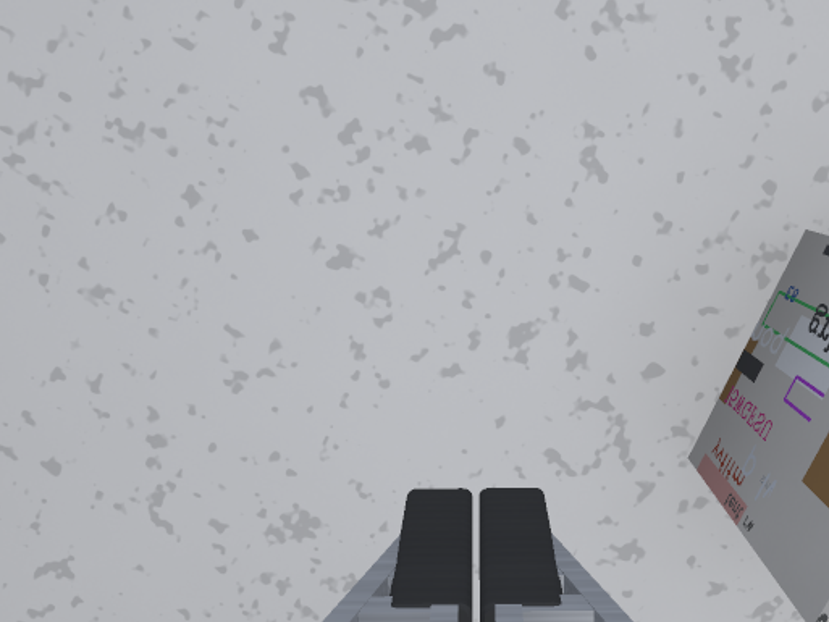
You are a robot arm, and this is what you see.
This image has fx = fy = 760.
Prompt: If the jaws kept going straight ahead, would they pass within 0.02 m of the point at (359, 332)?
a. Yes
b. No
Response: b

Prompt: If the jaws kept going straight ahead, would they pass within 0.051 m of the point at (144, 430)?
a. Yes
b. No
Response: b

Prompt: If the jaws kept going straight ahead, would they pass within 0.05 m of the point at (333, 115)?
a. No
b. Yes
Response: a

